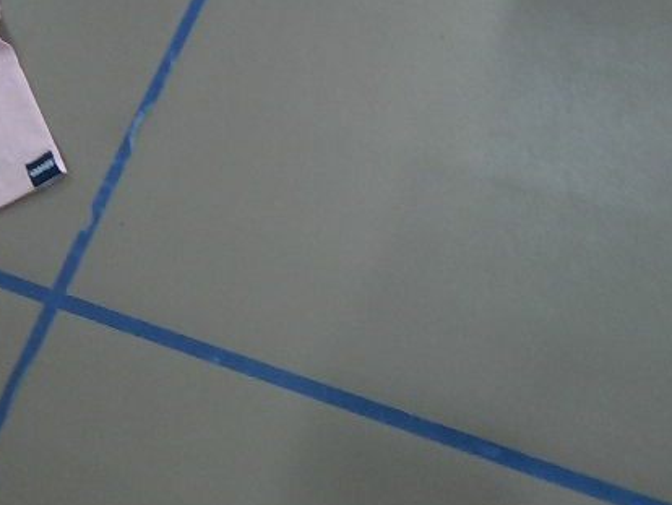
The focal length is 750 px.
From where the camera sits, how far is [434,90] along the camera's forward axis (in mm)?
481

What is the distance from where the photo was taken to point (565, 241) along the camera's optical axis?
1.443 feet

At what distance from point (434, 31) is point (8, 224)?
0.997 ft

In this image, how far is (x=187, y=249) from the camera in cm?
47.6

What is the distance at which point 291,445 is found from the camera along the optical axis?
0.43m

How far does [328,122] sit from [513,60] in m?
0.13

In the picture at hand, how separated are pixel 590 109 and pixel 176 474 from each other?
1.086 ft

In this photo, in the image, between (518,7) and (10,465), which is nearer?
(10,465)

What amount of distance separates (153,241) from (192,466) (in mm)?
140

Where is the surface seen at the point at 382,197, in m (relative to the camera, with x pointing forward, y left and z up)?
(0.466, -0.029, 0.034)

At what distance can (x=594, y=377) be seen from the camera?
0.41 m

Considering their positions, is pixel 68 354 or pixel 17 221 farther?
pixel 17 221

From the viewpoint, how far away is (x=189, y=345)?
458mm

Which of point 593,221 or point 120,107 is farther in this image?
point 120,107

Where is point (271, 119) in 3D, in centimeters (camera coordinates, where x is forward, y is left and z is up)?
(49.3, 4.2, 8.7)

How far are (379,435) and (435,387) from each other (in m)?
0.04

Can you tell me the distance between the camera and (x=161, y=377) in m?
0.46

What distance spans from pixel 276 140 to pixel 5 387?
0.727 feet

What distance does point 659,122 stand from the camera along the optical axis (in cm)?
45.1

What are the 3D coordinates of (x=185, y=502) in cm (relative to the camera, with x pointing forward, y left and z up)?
(43.2, 8.3, -14.0)

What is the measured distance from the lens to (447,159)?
46.6 cm

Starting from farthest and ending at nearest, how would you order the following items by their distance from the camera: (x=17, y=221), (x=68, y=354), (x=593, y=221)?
(x=17, y=221)
(x=68, y=354)
(x=593, y=221)

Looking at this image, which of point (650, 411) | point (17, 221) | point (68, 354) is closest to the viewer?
point (650, 411)
